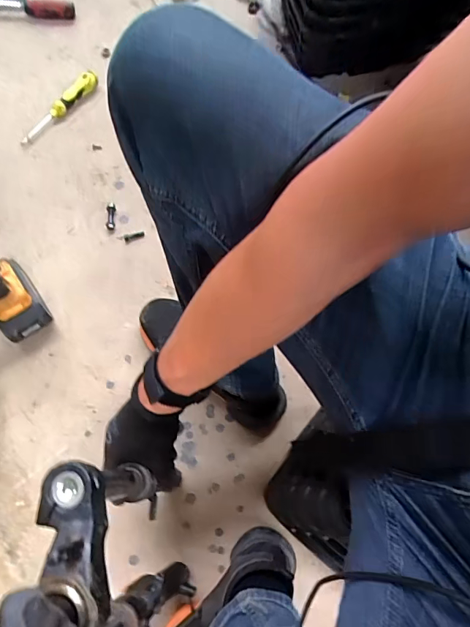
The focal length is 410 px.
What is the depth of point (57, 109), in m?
0.802
